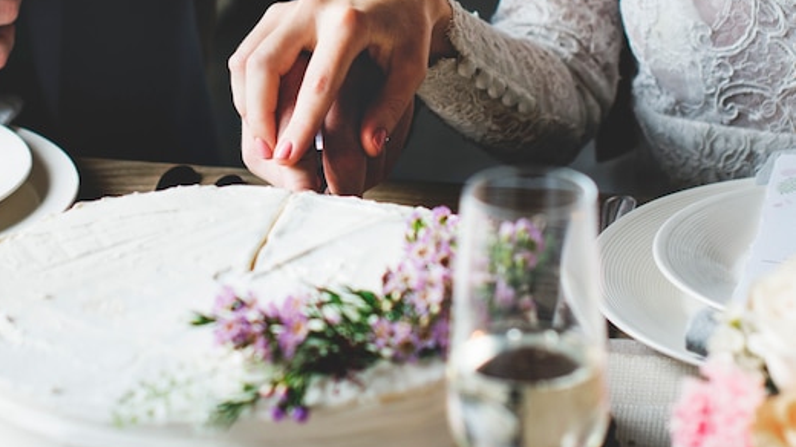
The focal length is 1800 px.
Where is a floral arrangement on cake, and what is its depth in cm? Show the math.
Location: (340, 323)
Endpoints: (218, 409), (450, 271)
Apparent size = √((450 − 218)² + (409 − 271)²) = 270 px
True size ≈ 12.2 cm
Distance from the camera = focal length × true size ÷ apparent size = 1800 × 12.2 ÷ 270 = 81.3 cm
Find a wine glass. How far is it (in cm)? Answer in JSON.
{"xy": [525, 346], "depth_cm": 71.9}
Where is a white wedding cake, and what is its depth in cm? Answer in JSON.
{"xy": [161, 378], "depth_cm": 80.4}
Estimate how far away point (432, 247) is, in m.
0.871
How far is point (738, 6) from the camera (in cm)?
135.5
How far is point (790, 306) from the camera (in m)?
0.728
